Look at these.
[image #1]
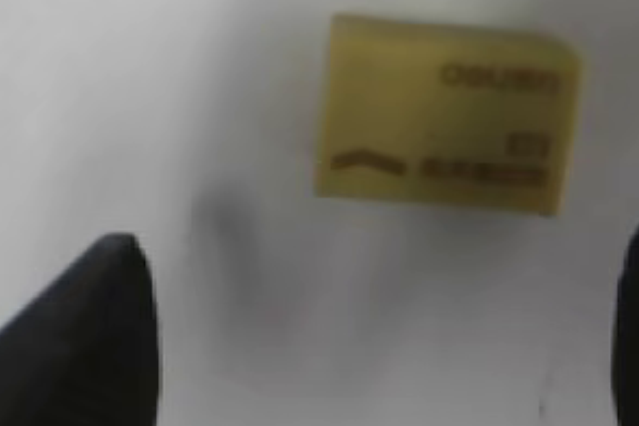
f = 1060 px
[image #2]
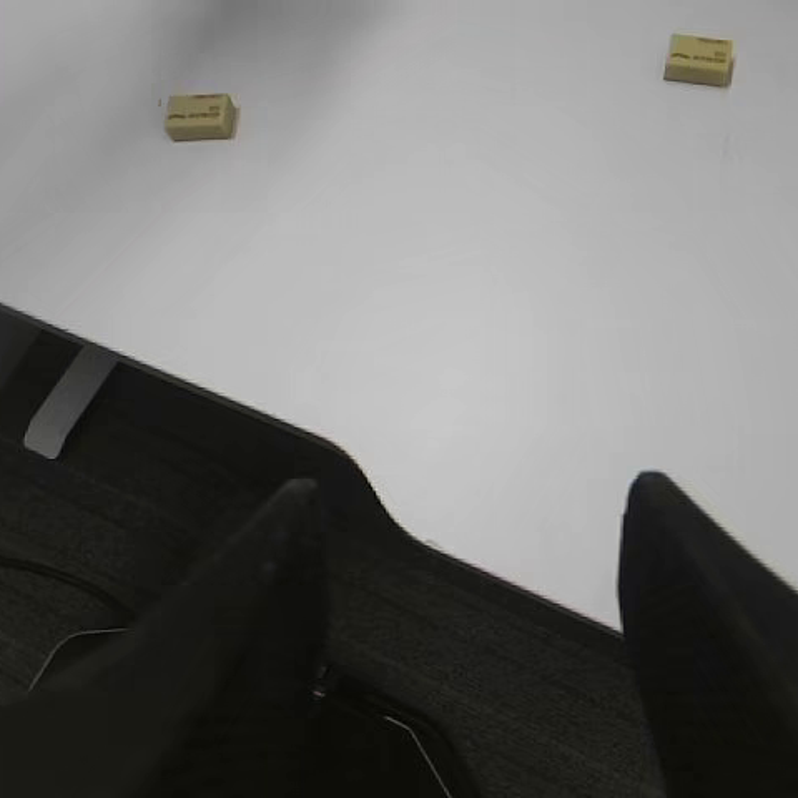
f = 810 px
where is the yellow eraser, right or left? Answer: right
